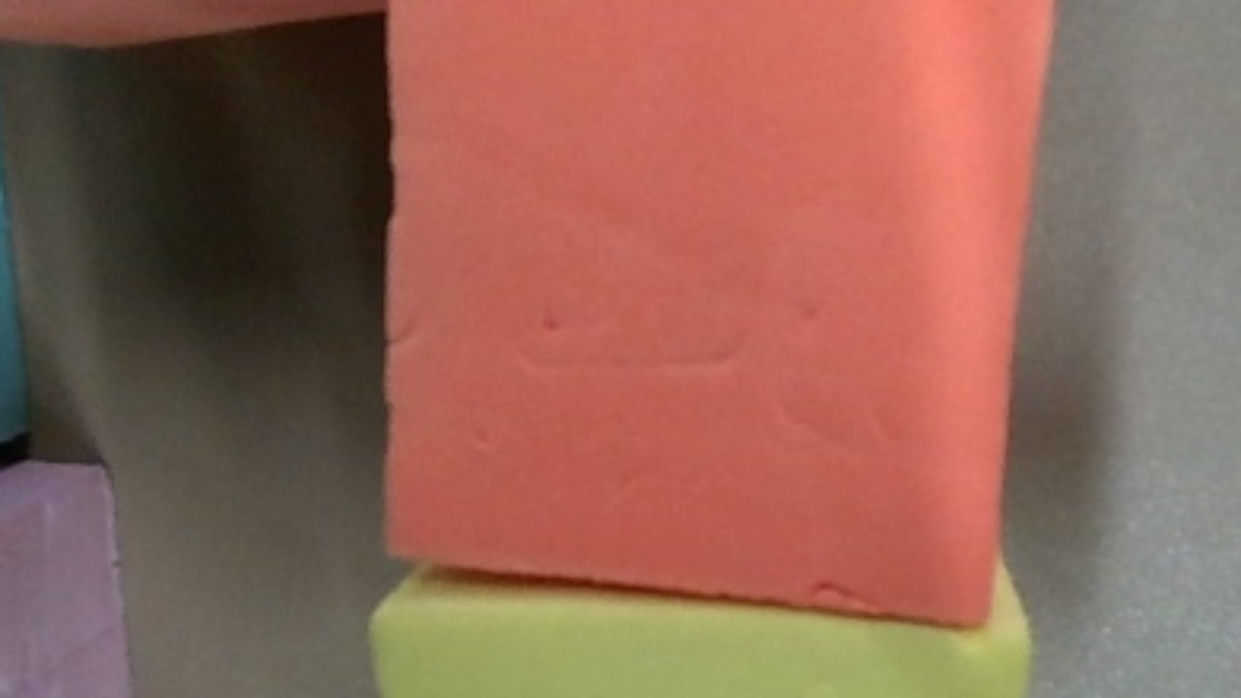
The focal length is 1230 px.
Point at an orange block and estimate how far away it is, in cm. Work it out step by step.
Location: (712, 163)
Edge pixels: (392, 246), (1016, 284)
Apparent size = √((1016 - 392)² + (284 - 246)²) = 625 px
Actual size ≈ 5.3 cm
Distance from the camera = focal length · actual size / apparent size = 1230 · 5.3 / 625 = 10.4 cm
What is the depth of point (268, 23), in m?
0.167
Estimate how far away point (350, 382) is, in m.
0.179
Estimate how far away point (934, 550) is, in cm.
10.8
